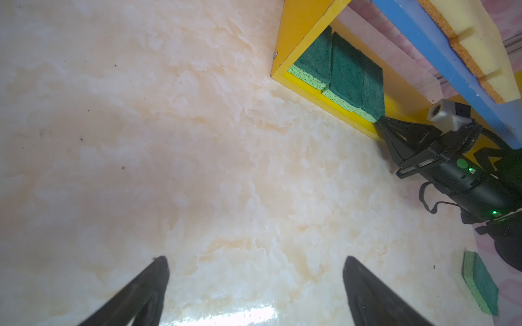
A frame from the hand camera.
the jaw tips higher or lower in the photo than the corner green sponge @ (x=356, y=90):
lower
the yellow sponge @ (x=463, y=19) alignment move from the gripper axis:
right: 22.6 centimetres and up: 12.8 centimetres
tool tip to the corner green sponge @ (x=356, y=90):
32.4 centimetres
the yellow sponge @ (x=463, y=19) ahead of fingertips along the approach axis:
17.4 centimetres
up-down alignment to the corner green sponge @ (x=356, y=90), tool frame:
up: 5.2 centimetres
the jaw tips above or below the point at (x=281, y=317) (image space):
above
